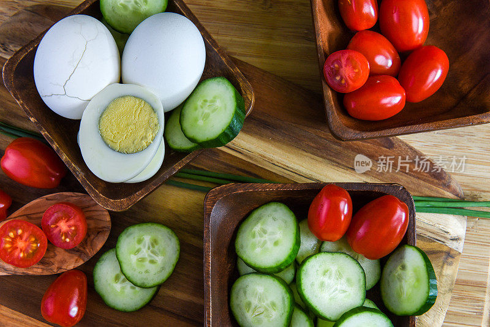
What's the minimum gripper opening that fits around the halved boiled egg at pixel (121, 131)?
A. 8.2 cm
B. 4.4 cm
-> B
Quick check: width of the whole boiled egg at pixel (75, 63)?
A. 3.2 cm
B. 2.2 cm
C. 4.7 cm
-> C
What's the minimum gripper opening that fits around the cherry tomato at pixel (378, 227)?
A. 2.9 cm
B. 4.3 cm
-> A
